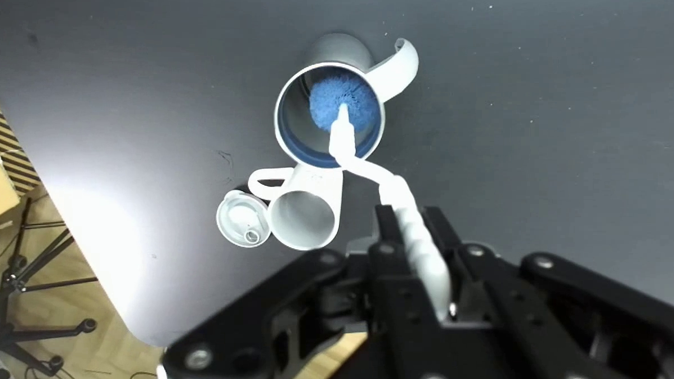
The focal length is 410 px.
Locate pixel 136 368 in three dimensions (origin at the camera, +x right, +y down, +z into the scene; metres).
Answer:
(-1.036, 0.929, 2.129)

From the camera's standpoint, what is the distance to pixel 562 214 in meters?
0.585

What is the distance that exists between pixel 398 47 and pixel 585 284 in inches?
17.41

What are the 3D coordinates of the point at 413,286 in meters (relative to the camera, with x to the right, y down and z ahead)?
(0.019, 0.024, 0.101)

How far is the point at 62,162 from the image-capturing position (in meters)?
0.645

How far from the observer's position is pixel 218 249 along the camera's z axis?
2.257ft

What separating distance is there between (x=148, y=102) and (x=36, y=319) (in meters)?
2.041

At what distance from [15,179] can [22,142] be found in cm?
102.0

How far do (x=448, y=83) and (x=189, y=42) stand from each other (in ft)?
1.113

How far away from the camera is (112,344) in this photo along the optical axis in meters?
2.060

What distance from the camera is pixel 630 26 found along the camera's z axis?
1.540ft

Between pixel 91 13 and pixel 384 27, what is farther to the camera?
pixel 91 13

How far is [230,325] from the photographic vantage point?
9.2cm

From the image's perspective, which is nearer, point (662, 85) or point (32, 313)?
point (662, 85)

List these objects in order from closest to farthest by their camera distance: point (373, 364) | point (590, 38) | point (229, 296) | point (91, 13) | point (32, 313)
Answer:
1. point (373, 364)
2. point (590, 38)
3. point (91, 13)
4. point (229, 296)
5. point (32, 313)

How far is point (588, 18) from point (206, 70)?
471 millimetres

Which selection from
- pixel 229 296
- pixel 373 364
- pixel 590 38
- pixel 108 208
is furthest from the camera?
pixel 229 296

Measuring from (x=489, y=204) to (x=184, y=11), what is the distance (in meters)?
0.486

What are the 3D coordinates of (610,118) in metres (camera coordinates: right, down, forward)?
(0.343, -0.089, 0.518)

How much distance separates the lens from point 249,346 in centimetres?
8.7

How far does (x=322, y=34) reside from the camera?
0.513m

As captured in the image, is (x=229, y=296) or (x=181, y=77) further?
(x=229, y=296)

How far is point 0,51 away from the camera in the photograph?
573 millimetres
